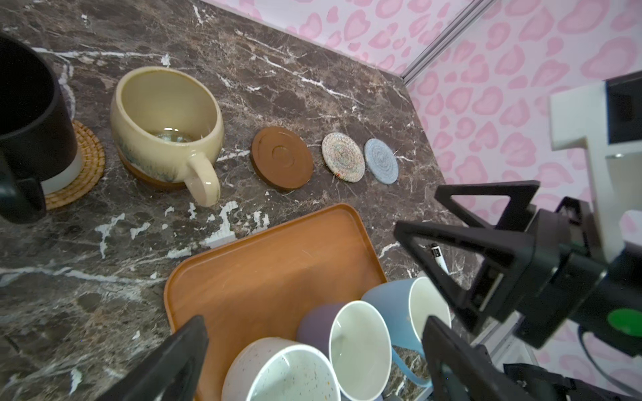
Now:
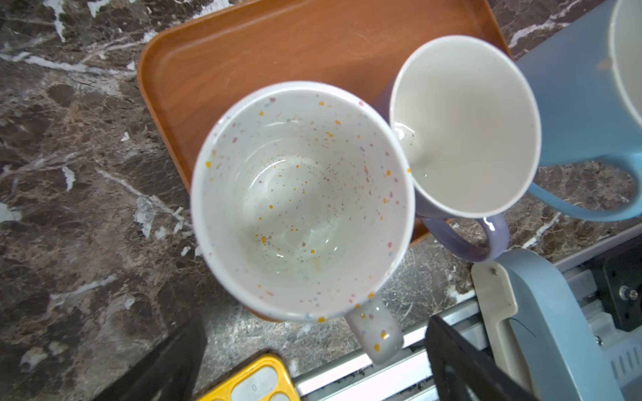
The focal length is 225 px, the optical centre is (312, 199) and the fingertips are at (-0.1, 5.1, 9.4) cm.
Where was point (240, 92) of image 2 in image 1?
[231, 293]
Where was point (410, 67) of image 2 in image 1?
[341, 313]
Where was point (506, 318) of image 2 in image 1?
out of view
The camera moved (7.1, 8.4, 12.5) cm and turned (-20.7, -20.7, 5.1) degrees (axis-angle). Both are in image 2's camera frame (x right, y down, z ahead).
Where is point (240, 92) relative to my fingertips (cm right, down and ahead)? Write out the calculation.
Same point in image 1: (231, 293)
Lens distortion: small, but non-square pixels can throw off triangulation
Depth by eye ~ 18.1 cm
Right of the camera ~ -5.8 cm
Down from the camera ~ -8.1 cm
From the fingertips = (right, down, depth) - fingertips = (-5.8, -8.1, 18.1) - (-0.1, 5.1, 9.4) = (-5.7, -13.2, 8.7) cm
If I closed now, would that point be between the fingertips? no
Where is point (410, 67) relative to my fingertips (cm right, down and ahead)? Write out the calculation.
Same point in image 1: (341, 313)
Lens distortion: small, but non-square pixels can throw off triangulation
Depth by eye ~ 11.2 cm
Right of the camera ~ 4.9 cm
Down from the camera ~ -6.2 cm
From the fingertips = (right, down, depth) - fingertips = (4.9, -6.2, 11.2) - (-0.1, 5.1, 9.4) = (5.0, -11.3, 1.8) cm
If I closed now, would that point be between the fingertips? no
